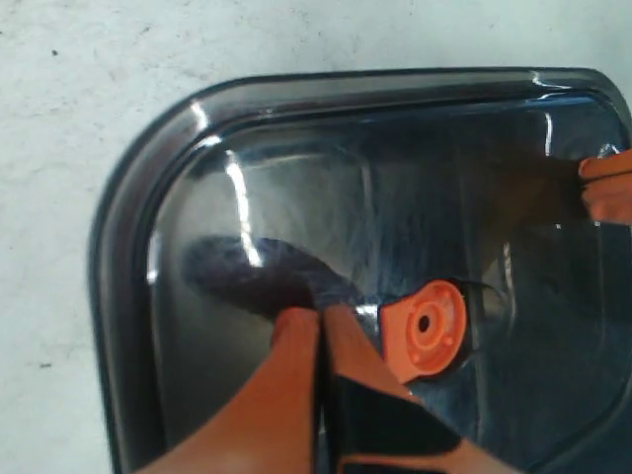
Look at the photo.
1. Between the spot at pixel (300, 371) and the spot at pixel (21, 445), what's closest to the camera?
the spot at pixel (300, 371)
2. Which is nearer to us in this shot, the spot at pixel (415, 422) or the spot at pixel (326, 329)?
the spot at pixel (415, 422)
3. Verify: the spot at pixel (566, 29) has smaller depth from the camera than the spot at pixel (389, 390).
nope
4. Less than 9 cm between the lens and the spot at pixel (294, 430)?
yep
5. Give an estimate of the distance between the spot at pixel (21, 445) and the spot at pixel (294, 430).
11.7 cm
